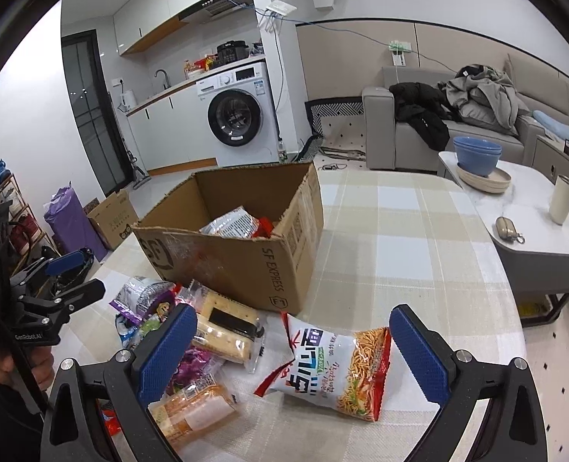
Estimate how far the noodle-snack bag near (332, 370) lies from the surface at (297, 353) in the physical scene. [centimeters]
about 3.5 centimetres
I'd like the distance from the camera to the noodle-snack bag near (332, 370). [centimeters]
about 17.5 centimetres
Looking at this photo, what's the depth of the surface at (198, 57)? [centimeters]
about 248.1 centimetres
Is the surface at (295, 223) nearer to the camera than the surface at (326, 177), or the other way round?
the surface at (295, 223)
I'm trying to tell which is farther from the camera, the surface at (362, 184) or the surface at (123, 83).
the surface at (123, 83)
